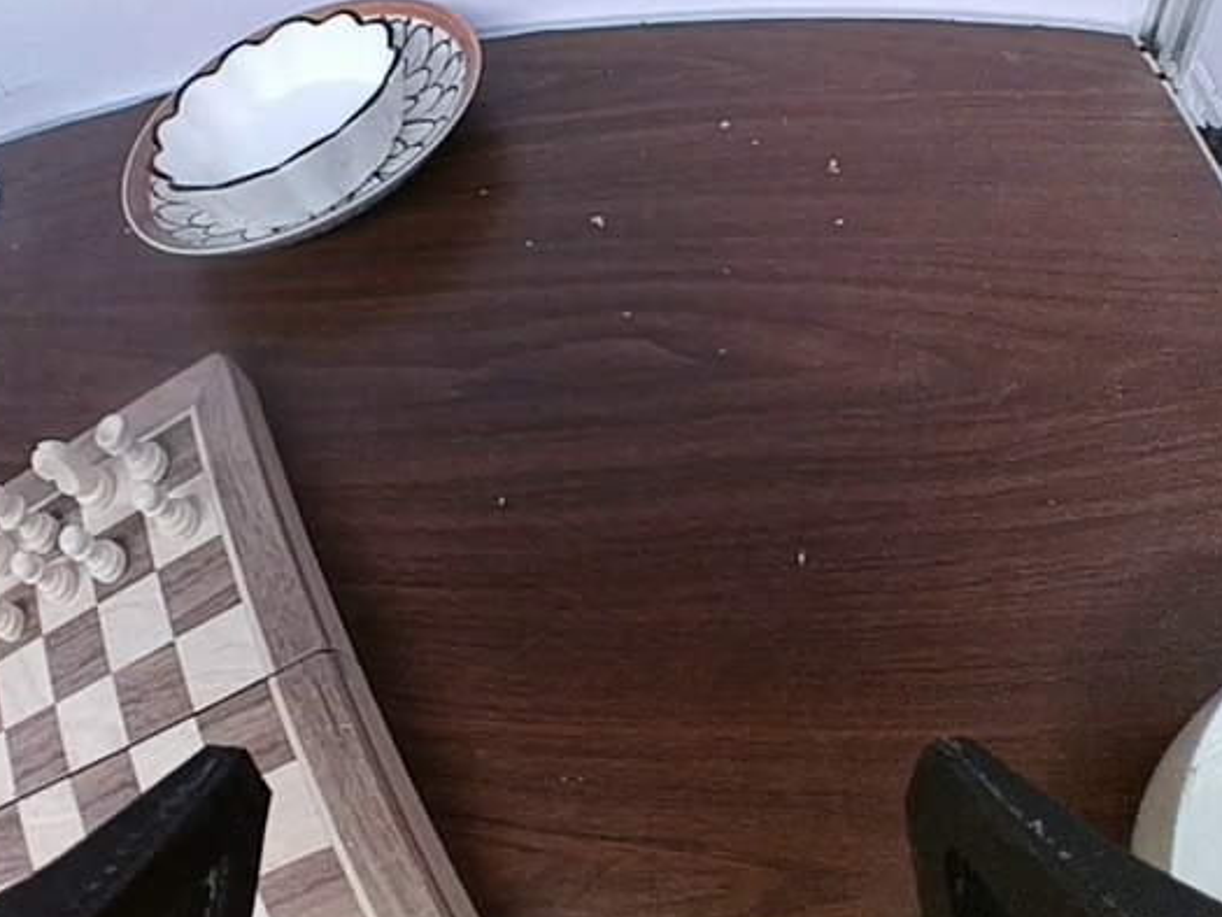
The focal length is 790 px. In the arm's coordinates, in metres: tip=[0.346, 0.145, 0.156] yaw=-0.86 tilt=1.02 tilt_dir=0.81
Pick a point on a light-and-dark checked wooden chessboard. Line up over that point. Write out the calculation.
Light-and-dark checked wooden chessboard: pixel (33, 736)
Going straight down, the gripper lands at: (667, 830)
Offset right in the image ≈ -0.227 m
Offset up in the image ≈ 0.014 m
Image right, in the arm's axes = (cos(yaw), sin(yaw)) = (cos(-0.86), sin(-0.86)) = (0.652, -0.758)
Image up, in the arm's axes = (-sin(yaw), cos(yaw)) = (0.758, 0.652)
Move = offset right · image right + offset up · image up = -0.227 · (0.652, -0.758) + 0.014 · (0.758, 0.652) = (-0.137, 0.181) m
Goal = tip + move = (0.346, 0.145) + (-0.137, 0.181) = (0.209, 0.326) m
Length of the move = √((-0.137)² + 0.181²) = 0.227 m
Lined up already (within 0.02 m)? 0.227 ≥ 0.02, so no
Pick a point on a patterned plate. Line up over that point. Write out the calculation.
Patterned plate: pixel (441, 50)
Going straight down, the gripper lands at: (667, 830)
Offset right in the image ≈ -0.085 m
Offset up in the image ≈ 0.349 m
Image right, in the arm's axes = (cos(yaw), sin(yaw)) = (cos(-0.86), sin(-0.86)) = (0.652, -0.758)
Image up, in the arm's axes = (-sin(yaw), cos(yaw)) = (0.758, 0.652)
Move = offset right · image right + offset up · image up = -0.085 · (0.652, -0.758) + 0.349 · (0.758, 0.652) = (0.209, 0.292) m
Goal = tip + move = (0.346, 0.145) + (0.209, 0.292) = (0.555, 0.437) m
Length of the move = √(0.209² + 0.292²) = 0.359 m
Lined up already (within 0.02 m)? 0.359 ≥ 0.02, so no
